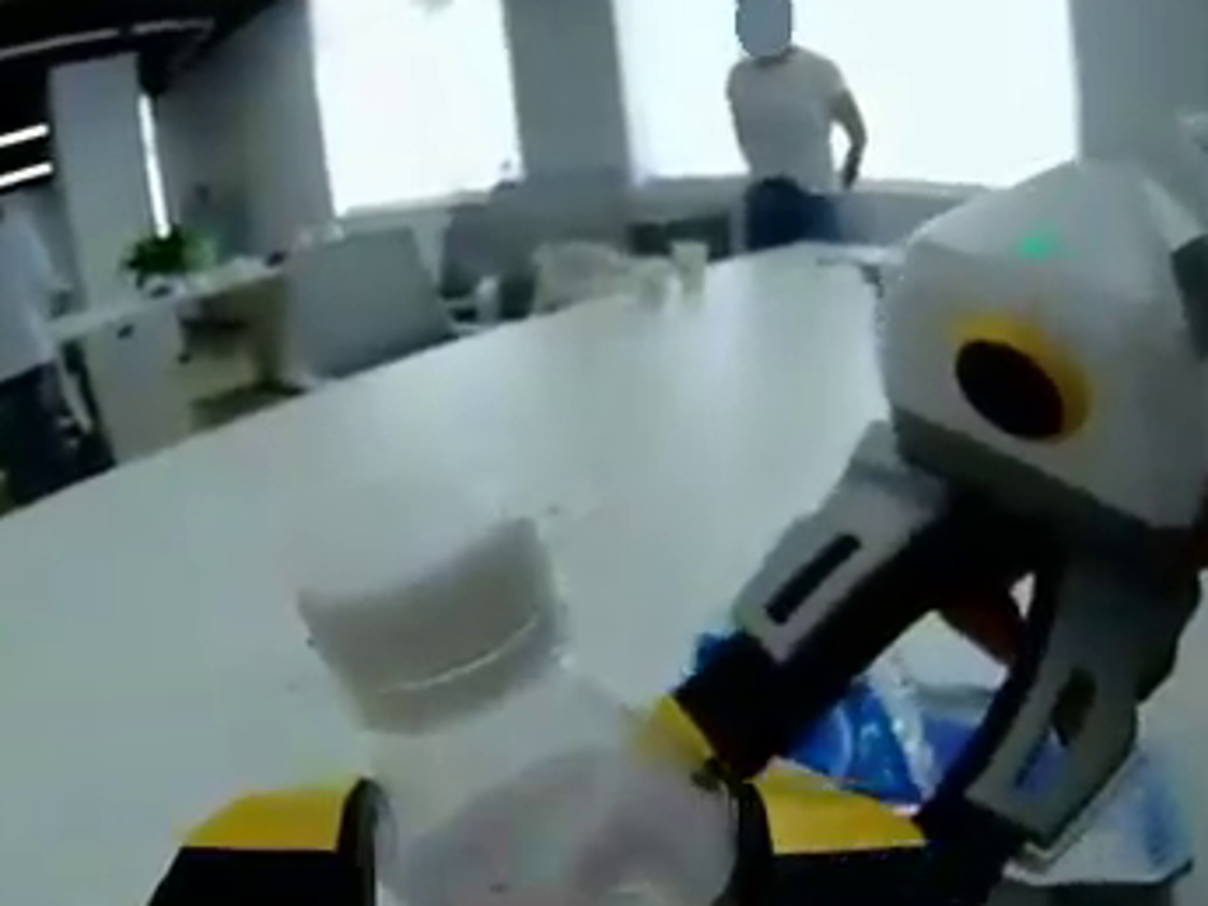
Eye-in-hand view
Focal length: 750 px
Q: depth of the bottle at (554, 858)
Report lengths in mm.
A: That's 89 mm.
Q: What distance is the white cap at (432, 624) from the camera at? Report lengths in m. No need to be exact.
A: Estimated at 0.09 m.
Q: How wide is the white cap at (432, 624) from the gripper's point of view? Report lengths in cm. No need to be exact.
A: About 2 cm, judging by the image.
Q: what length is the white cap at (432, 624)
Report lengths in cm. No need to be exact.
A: Roughly 3 cm.
